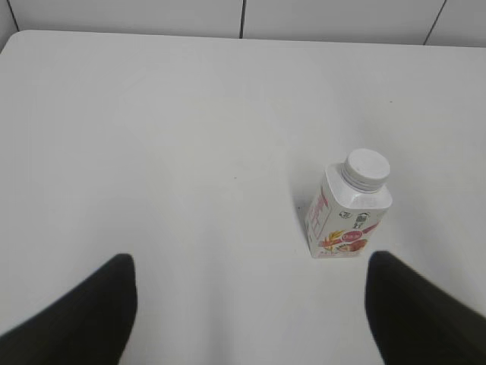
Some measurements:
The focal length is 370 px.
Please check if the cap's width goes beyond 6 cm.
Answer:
no
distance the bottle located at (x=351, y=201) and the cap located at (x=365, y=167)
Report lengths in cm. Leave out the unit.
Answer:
3
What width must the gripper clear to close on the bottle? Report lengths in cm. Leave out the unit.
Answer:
6
